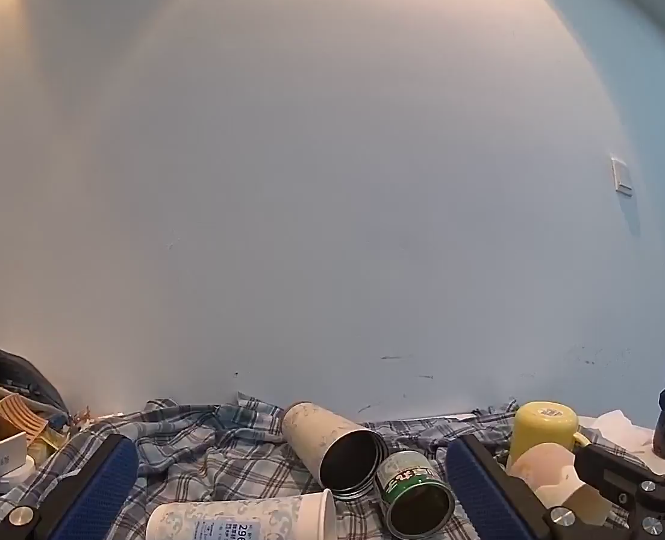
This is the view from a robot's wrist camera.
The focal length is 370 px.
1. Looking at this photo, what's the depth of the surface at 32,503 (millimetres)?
190 millimetres
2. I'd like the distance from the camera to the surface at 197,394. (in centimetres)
54.5 centimetres
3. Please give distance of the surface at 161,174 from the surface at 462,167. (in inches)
20.8 inches
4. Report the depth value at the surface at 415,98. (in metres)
0.636 metres
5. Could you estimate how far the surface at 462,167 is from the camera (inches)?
25.6 inches
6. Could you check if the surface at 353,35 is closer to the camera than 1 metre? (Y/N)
Y
